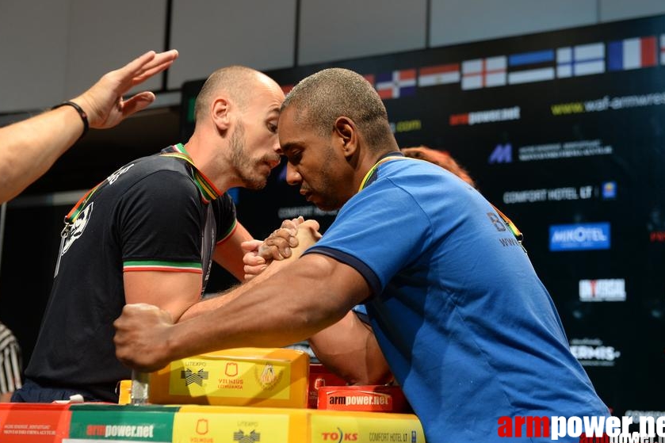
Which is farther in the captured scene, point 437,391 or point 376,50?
point 376,50

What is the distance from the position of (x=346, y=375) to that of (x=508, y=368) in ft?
1.40

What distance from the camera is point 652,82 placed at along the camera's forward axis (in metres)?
3.64

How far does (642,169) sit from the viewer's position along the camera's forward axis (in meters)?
3.58

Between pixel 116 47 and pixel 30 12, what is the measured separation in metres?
0.89

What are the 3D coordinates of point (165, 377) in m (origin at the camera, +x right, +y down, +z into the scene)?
(-0.27, 0.25, 1.28)

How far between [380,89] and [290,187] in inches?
28.6

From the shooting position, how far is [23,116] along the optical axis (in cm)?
592

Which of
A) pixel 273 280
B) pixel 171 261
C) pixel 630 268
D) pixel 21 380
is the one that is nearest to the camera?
pixel 273 280

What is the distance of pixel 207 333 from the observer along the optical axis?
1.18 metres

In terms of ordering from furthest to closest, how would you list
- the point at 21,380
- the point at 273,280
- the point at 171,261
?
the point at 21,380 > the point at 171,261 > the point at 273,280

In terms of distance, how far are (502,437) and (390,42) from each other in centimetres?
377

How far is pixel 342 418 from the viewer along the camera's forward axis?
1.10m

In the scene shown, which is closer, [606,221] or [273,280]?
[273,280]

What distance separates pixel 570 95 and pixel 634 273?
0.91 meters

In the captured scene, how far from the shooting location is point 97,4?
228 inches

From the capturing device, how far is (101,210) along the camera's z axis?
6.09 ft

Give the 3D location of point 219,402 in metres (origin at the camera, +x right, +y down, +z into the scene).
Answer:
(-0.18, 0.29, 1.30)

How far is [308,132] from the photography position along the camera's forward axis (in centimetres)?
161

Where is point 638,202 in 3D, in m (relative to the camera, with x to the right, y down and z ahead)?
(1.37, -0.08, 3.56)

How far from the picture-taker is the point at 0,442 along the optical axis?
1239 mm

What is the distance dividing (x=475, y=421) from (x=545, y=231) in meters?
2.56
